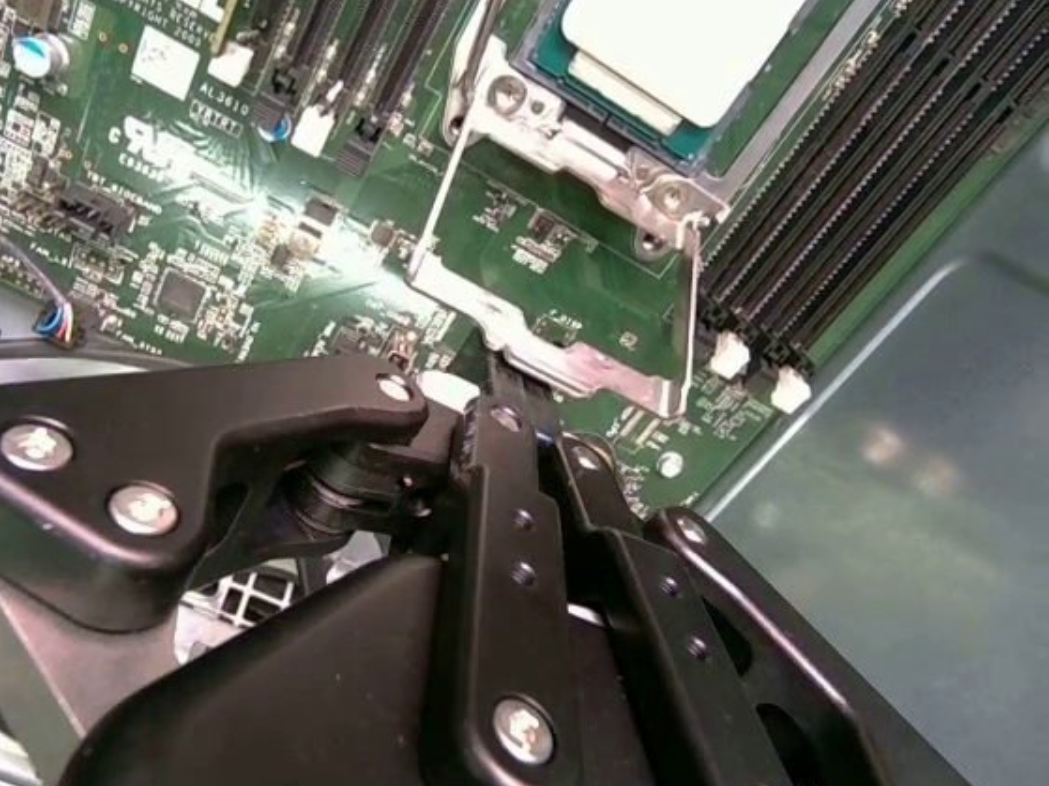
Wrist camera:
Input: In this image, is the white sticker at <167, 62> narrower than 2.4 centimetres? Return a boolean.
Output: True
